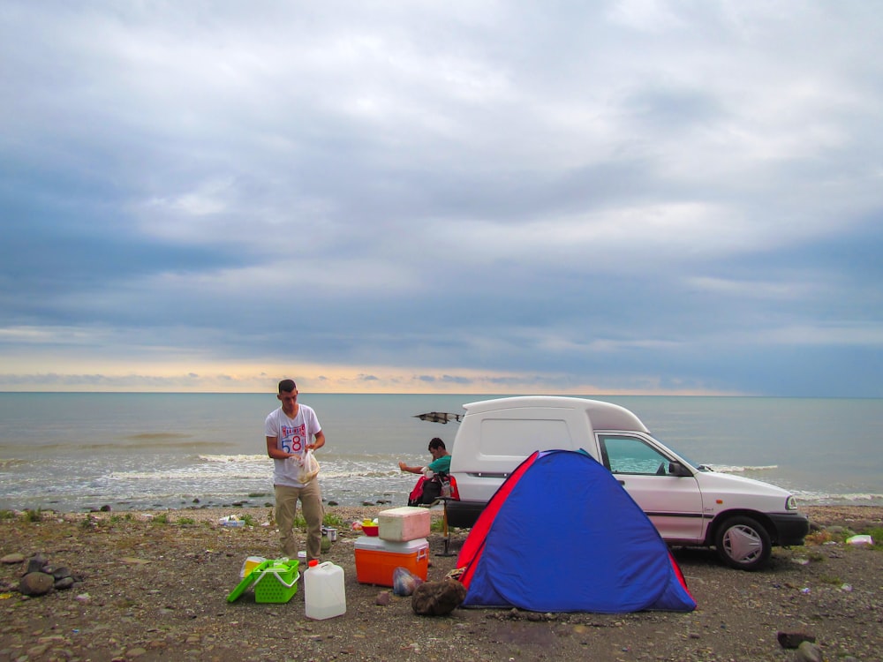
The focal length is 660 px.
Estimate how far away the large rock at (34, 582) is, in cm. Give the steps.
Edge pixels: (18, 584), (54, 584)
Actual span ≈ 37.8 cm
Span in the image = 54 - 18 = 36 px
Depth = focal length · actual span / span in the image = 660 · 37.8 / 36 = 693.0 cm
